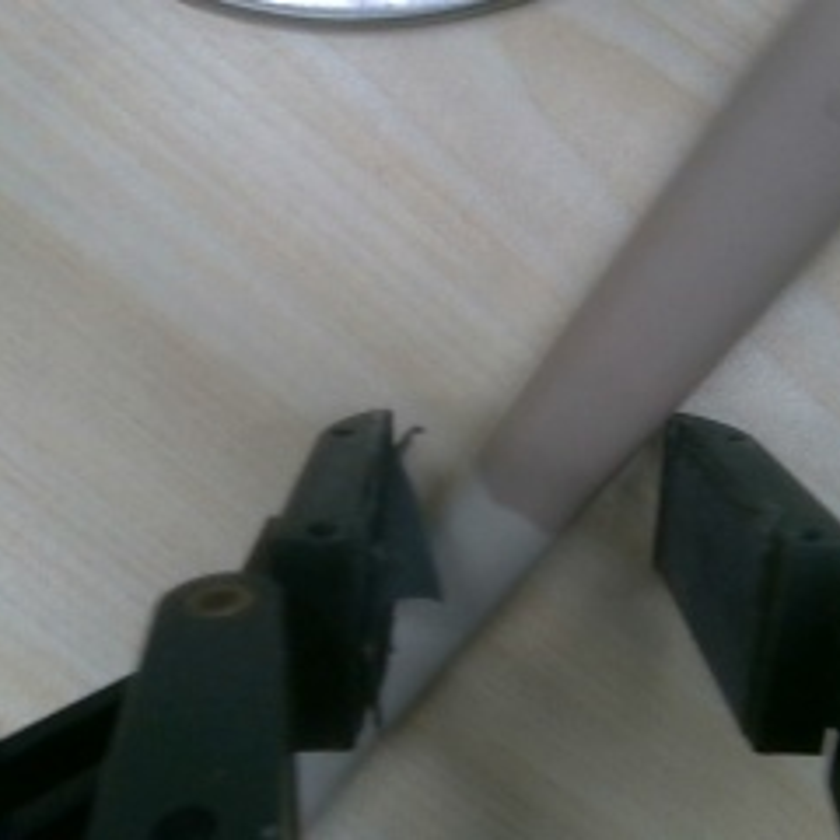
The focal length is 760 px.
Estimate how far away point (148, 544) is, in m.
0.12
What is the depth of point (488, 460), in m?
0.12
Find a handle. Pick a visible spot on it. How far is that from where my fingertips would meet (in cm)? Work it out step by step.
Where the fingertips would meet: at (517, 463), depth ≈ 11.2 cm
Handle: at (747, 229), depth ≈ 10.6 cm
Ahead = object depth - fingertip depth = 10.6 - 11.2 = -0.6 cm
Right of the fingertips ≈ 3.2 cm
Down from the fingertips ≈ -3.3 cm
Total distance = √(ahead² + right² + down²) = √((-0.6)² + 3.2² + (-3.3)²) = 4.6 cm
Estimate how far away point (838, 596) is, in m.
0.07
